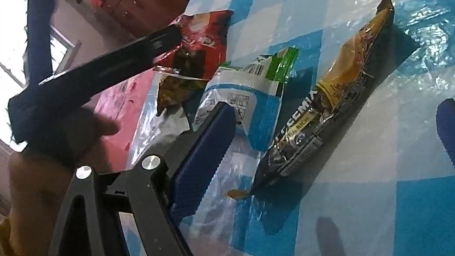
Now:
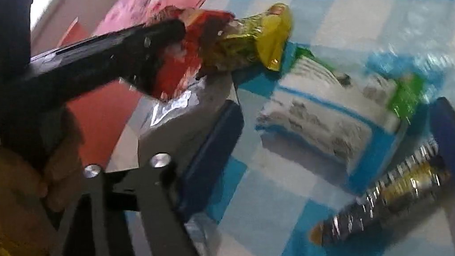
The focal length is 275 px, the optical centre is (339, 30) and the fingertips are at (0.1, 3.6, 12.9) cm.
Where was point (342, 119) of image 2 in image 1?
[232, 93]
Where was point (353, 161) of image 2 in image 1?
[245, 122]
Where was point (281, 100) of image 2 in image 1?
[203, 99]
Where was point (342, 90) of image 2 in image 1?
[233, 73]
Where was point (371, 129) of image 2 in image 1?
[254, 94]
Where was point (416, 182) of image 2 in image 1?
[302, 129]
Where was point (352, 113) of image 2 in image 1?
[239, 87]
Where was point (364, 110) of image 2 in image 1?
[246, 82]
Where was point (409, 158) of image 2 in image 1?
[295, 113]
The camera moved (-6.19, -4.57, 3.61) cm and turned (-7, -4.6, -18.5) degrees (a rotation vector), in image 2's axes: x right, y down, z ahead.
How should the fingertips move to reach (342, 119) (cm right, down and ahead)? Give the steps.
Same point in image 1: (232, 93)
Lens distortion: too large to triangulate
Depth ≈ 13.1 cm
Right of the camera ≈ 0.2 cm
Down from the camera ≈ 4.4 cm
From the fingertips = (right, down, depth) - fingertips = (0.2, 4.4, 13.1) - (0.1, 3.6, 12.9) = (0.1, 0.8, 0.2) cm
Is that point where the fingertips would close? yes
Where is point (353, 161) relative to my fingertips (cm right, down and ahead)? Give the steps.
Same point in image 1: (245, 122)
Lens distortion: significant, but it mostly cancels in the depth
With the camera's turn undone = (245, 122) rotated by (7, 4.6, 18.5) degrees = (253, 56)
Disparity in y = 56 - 161 = -105 px
Pixels from centre = 56 - 30 = 26 px
Depth = (focal length × move down - pixels from centre × move ahead) / disparity = (275 × (-4.57) - 26 × 3.61) / (-105) = (-1256.75 - 93.86) / (-105) = -1350.61 / (-105) = 12.9 cm
Right of the camera ≈ 0.7 cm
Down from the camera ≈ 6.7 cm
From the fingertips = (right, down, depth) - fingertips = (0.7, 6.7, 12.9) - (0.1, 3.6, 12.9) = (0.6, 3.1, 0.0) cm
Is that point where the fingertips would close? no
